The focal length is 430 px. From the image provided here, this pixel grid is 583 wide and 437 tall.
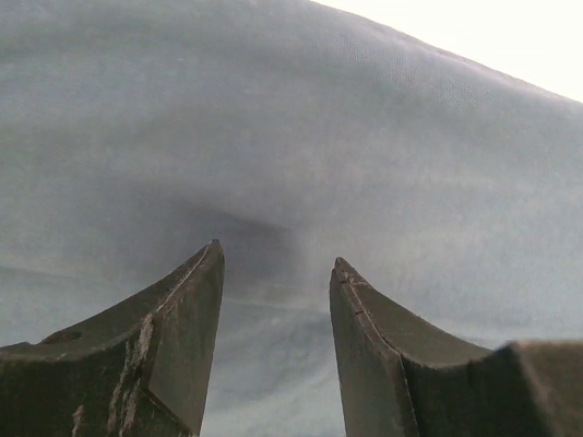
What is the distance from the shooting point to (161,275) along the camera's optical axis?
0.17 m

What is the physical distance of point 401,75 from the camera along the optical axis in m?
0.16

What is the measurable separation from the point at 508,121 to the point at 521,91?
0.043 feet

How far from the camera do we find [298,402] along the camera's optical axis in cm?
19.8

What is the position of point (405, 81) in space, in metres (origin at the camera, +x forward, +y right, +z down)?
(0.164, 0.044, -0.053)

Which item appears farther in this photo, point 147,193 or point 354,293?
point 147,193

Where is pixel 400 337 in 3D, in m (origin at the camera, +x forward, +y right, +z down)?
(0.080, 0.020, 0.022)

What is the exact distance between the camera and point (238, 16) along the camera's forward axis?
0.14 m

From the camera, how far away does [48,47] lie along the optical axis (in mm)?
134

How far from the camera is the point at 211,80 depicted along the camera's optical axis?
148 mm

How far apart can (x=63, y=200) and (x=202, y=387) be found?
0.264ft

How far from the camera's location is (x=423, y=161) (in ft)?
0.58

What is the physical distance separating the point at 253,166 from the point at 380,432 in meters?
0.11

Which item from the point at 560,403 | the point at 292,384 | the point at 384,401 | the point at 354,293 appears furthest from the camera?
the point at 292,384

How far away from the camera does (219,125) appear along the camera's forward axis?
153 mm

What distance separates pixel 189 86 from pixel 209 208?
0.145 feet

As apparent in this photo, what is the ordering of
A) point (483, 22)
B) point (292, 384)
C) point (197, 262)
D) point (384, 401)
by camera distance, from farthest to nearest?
point (292, 384) → point (483, 22) → point (197, 262) → point (384, 401)

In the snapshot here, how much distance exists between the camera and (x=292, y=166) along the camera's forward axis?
163 millimetres

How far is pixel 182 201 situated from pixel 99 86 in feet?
0.16

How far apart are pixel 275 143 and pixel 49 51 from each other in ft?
0.26

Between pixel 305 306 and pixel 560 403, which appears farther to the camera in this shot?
pixel 305 306

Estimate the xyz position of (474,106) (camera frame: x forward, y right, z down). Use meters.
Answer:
(0.173, 0.074, -0.046)

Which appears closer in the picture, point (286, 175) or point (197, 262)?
point (197, 262)
